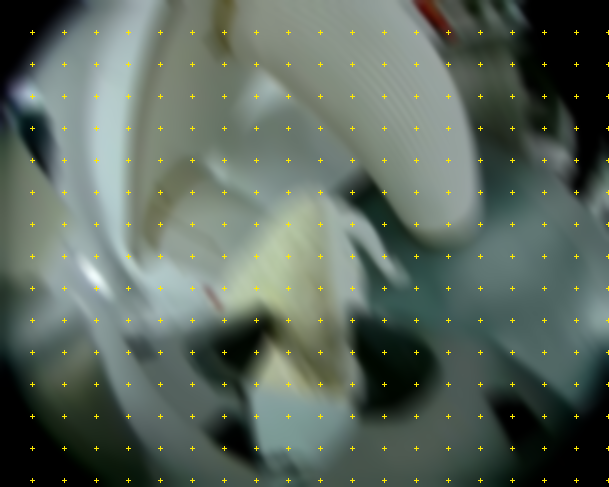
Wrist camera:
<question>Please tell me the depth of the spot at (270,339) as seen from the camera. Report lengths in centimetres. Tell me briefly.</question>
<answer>Approximately 9.6 cm.</answer>
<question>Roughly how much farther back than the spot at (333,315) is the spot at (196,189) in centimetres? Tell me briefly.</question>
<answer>My estimate is 28.4 cm.</answer>
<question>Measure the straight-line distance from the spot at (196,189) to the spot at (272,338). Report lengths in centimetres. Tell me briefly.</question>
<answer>That's roughly 46.5 cm.</answer>
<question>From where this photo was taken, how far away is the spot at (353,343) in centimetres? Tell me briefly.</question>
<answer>7.9 cm.</answer>
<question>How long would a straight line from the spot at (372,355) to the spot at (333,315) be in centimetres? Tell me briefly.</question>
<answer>approx 3.4 cm</answer>
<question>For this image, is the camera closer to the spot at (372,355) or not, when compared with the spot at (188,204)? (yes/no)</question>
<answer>yes</answer>
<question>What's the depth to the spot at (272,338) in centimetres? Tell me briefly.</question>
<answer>Close to 9.5 cm.</answer>
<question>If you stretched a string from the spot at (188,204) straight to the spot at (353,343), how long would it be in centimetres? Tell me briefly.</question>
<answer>Approximately 49.0 cm.</answer>
